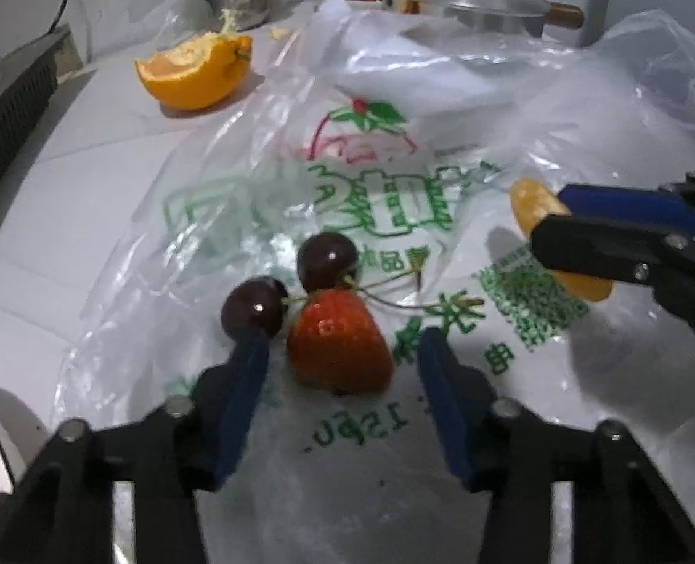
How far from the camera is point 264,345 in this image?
0.365ft

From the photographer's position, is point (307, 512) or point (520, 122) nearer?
point (307, 512)

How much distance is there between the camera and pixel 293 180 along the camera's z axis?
155 millimetres

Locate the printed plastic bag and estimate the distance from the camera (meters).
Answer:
(405,189), 0.189 meters

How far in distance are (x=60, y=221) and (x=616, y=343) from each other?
32.4 centimetres

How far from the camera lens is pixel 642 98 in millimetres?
122

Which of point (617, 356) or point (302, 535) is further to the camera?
point (617, 356)

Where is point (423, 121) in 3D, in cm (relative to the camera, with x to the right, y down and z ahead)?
(3.2, -6.5, 14.3)

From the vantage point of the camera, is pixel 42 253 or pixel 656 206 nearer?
pixel 656 206

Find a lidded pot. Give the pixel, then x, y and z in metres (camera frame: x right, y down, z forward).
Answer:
(467, 2), at (0.101, -0.225, 0.234)

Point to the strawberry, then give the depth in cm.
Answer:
[341, 349], 12.1 cm

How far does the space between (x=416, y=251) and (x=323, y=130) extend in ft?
0.23

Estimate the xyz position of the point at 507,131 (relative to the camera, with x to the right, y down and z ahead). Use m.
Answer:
(0.081, -0.074, 0.167)

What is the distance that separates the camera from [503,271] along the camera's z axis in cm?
16.3

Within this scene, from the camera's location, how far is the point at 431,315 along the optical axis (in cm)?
15.3

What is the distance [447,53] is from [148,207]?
138 millimetres

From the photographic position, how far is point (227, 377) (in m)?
0.09

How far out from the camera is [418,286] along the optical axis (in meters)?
0.16

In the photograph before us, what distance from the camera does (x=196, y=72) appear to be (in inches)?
8.38

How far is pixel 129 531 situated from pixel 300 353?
9.9cm
